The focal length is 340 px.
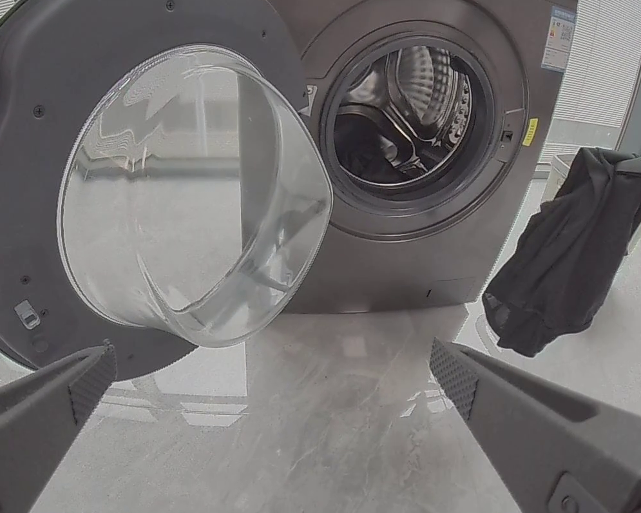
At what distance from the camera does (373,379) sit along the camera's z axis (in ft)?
2.320

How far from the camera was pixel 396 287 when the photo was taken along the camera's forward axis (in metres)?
0.775

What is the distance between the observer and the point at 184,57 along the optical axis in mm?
226

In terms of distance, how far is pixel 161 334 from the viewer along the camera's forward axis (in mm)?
352

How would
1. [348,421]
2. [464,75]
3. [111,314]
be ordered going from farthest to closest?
[348,421] → [464,75] → [111,314]

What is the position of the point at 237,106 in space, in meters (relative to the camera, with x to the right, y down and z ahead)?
(-0.080, -0.146, 0.298)

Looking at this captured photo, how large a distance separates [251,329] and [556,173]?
36.69 inches

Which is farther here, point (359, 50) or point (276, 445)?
point (276, 445)

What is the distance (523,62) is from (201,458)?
2.854 ft

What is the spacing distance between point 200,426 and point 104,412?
0.188 meters

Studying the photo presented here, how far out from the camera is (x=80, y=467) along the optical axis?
1.519ft

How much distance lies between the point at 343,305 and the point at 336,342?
0.086m

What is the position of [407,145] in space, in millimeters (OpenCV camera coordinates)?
(236, -283, 850)

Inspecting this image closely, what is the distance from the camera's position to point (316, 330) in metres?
0.788

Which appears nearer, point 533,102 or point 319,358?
point 533,102

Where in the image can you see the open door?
[124,164]

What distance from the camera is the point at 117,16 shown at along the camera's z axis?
6.25 inches

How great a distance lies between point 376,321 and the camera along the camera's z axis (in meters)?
0.827
